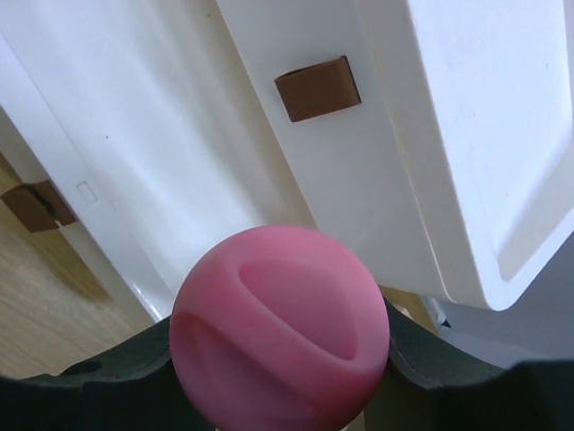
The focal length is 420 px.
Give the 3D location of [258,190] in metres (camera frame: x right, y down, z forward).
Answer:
(-0.019, -0.017, 0.284)

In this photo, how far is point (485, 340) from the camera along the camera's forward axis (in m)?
0.65

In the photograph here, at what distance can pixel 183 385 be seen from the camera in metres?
0.08

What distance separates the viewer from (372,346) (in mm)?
80

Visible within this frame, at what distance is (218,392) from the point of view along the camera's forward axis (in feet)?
0.26

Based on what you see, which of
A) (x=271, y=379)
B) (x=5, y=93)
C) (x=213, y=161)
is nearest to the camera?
(x=271, y=379)

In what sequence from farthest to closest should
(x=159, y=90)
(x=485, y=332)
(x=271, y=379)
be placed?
(x=485, y=332)
(x=159, y=90)
(x=271, y=379)

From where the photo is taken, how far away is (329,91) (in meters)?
0.17

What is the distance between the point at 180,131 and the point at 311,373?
0.22 meters

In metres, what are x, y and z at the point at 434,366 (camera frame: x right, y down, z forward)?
(0.025, 0.026, 0.069)

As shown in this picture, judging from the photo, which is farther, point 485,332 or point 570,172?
point 485,332

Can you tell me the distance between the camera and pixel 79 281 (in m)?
0.31

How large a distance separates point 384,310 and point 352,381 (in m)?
0.02

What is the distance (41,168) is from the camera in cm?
16.3

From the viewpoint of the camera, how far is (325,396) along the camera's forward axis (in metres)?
0.07

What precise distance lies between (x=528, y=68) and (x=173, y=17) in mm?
202

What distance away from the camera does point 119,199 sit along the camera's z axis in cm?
25.4

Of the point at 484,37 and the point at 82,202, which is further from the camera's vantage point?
the point at 484,37

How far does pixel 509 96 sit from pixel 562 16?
9.1 cm

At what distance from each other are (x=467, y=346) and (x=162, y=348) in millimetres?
686

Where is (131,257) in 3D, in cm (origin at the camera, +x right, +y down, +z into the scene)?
(-6.8, 1.8, 18.3)

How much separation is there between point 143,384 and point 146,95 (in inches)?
8.54

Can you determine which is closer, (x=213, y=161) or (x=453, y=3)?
(x=453, y=3)
